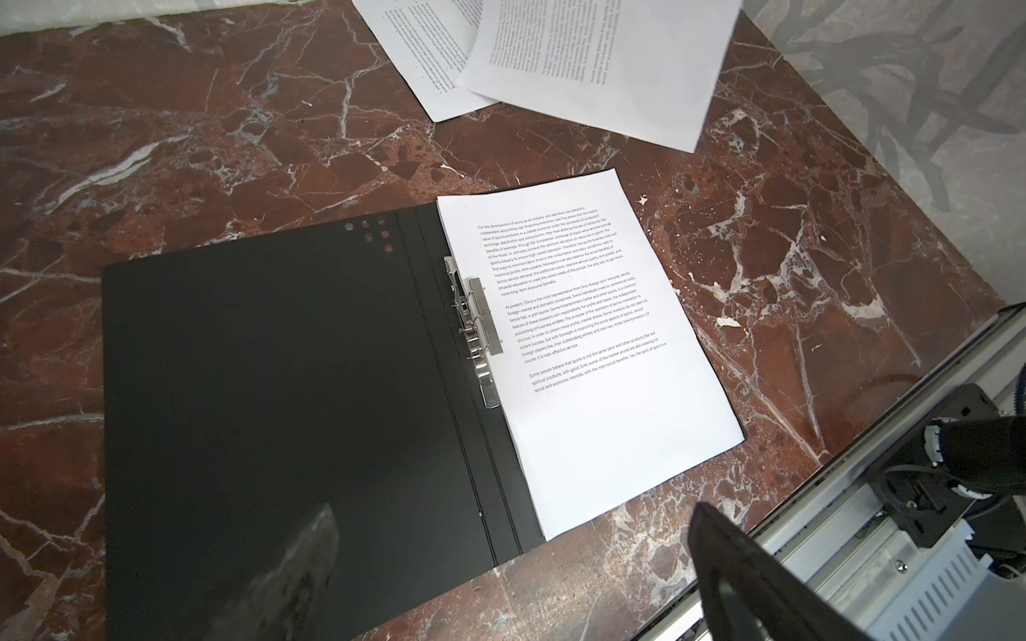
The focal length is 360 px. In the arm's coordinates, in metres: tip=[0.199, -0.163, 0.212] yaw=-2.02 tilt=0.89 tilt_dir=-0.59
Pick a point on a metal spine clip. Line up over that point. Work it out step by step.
Metal spine clip: pixel (477, 328)
Spot straight below the gripper: (460, 500)
Offset right in the picture ≈ 0.008 m
Offset up in the picture ≈ 0.128 m
Picture right, in the arm's axes = (cos(yaw), sin(yaw)) = (cos(-2.02), sin(-2.02)) = (-0.434, -0.901)
Picture up, in the arm's axes = (-sin(yaw), cos(yaw)) = (0.901, -0.434)
Move = offset right * picture right + offset up * picture up = 0.008 * (-0.434, -0.901) + 0.128 * (0.901, -0.434) = (0.112, -0.063) m
Target = tip + move = (0.199, -0.163) + (0.112, -0.063) = (0.311, -0.226) m
Distance to move = sqrt(0.112^2 + (-0.063)^2) = 0.129 m
Already lined up (within 0.02 m)? 0.129 >= 0.02, so no
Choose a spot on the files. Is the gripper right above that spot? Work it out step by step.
Files: pixel (589, 355)
Spot straight below the gripper: (460, 500)
Offset right in the picture ≈ 0.113 m
Offset up in the picture ≈ 0.113 m
Picture right, in the arm's axes = (cos(yaw), sin(yaw)) = (cos(-2.02), sin(-2.02)) = (-0.434, -0.901)
Picture up, in the arm's axes = (-sin(yaw), cos(yaw)) = (0.901, -0.434)
Move = offset right * picture right + offset up * picture up = 0.113 * (-0.434, -0.901) + 0.113 * (0.901, -0.434) = (0.053, -0.151) m
Target = tip + move = (0.199, -0.163) + (0.053, -0.151) = (0.252, -0.314) m
Distance to move = sqrt(0.053^2 + (-0.151)^2) = 0.160 m
Lined up (within 0.02 m)? 0.160 >= 0.02, so no
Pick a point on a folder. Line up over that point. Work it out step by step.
Folder: pixel (277, 389)
Spot straight below the gripper: (460, 500)
Offset right in the picture ≈ -0.146 m
Offset up in the picture ≈ 0.076 m
Picture right, in the arm's axes = (cos(yaw), sin(yaw)) = (cos(-2.02), sin(-2.02)) = (-0.434, -0.901)
Picture up, in the arm's axes = (-sin(yaw), cos(yaw)) = (0.901, -0.434)
Move = offset right * picture right + offset up * picture up = -0.146 * (-0.434, -0.901) + 0.076 * (0.901, -0.434) = (0.132, 0.099) m
Target = tip + move = (0.199, -0.163) + (0.132, 0.099) = (0.331, -0.064) m
Distance to move = sqrt(0.132^2 + 0.099^2) = 0.165 m
Already lined up (within 0.02 m)? 0.165 >= 0.02, so no
